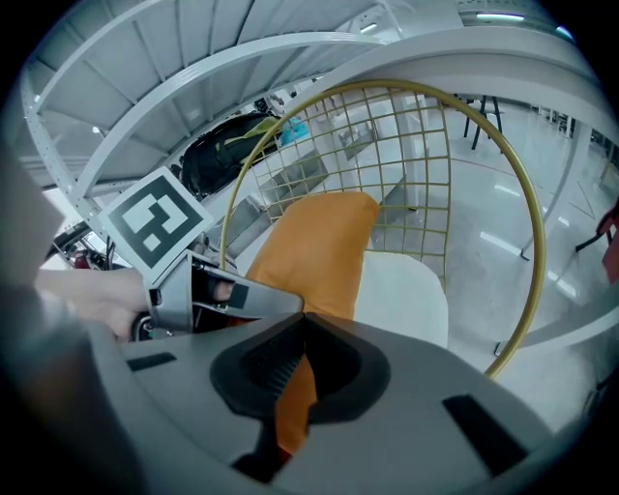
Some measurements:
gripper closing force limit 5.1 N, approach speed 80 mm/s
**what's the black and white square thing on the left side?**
a fiducial marker tag

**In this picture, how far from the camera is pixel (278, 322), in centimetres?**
8.9cm.

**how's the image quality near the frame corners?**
The corners are blacked out by heavy fisheye vignetting.

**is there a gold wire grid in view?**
yes, behind the orange item

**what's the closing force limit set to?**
5.1 N

